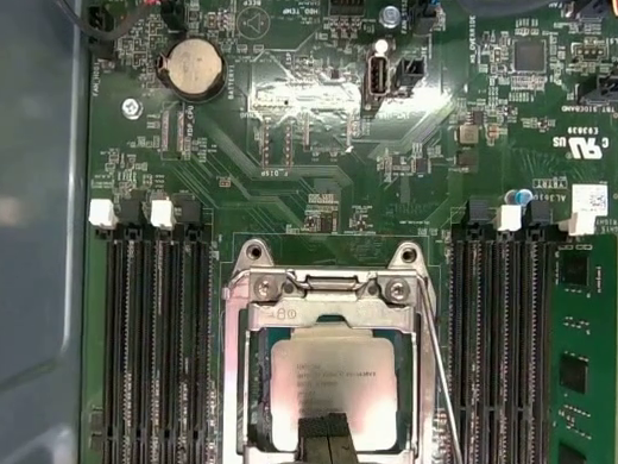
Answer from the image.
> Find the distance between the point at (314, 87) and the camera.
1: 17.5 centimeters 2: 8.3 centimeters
1
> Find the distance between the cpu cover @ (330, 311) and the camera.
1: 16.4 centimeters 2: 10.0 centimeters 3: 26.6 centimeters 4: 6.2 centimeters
1
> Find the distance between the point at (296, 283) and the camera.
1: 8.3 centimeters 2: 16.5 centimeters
2
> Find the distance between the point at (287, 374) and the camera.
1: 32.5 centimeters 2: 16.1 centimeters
2
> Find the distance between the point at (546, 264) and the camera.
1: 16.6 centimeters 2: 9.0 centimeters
1
